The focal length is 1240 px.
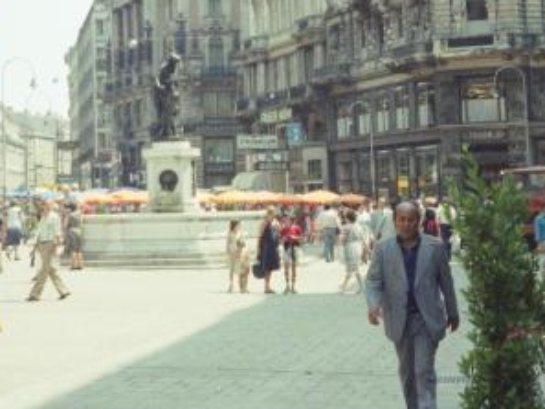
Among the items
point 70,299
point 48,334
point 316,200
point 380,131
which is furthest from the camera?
point 380,131

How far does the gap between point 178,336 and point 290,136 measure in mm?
59609

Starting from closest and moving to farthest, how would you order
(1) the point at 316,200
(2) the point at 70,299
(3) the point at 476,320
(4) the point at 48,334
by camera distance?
(3) the point at 476,320, (4) the point at 48,334, (2) the point at 70,299, (1) the point at 316,200

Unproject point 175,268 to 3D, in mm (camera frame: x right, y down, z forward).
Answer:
(-2822, 1865, 35879)

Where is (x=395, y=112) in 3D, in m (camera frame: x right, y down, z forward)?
(6.71, -5.00, 67.48)

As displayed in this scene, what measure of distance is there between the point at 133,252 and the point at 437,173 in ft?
98.0

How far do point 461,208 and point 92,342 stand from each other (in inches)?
406

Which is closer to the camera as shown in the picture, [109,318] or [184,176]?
[109,318]

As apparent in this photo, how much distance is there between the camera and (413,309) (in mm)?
9420

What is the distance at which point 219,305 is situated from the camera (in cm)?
2234

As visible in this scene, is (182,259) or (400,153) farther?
(400,153)

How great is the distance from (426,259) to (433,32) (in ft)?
181

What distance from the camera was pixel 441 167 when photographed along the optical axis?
6352 cm

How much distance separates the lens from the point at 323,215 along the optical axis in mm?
38610

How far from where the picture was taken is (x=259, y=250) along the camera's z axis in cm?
2585

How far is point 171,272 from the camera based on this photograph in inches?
1347

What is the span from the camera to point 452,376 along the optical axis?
1162 cm

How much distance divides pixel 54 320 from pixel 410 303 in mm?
11097

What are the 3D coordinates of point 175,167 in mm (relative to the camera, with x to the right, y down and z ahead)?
(-3119, -1176, 39724)

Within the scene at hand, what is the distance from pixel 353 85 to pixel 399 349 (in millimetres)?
62903

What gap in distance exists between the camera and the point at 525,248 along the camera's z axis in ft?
21.6

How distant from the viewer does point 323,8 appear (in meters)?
76.7

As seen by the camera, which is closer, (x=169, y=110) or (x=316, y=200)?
(x=169, y=110)
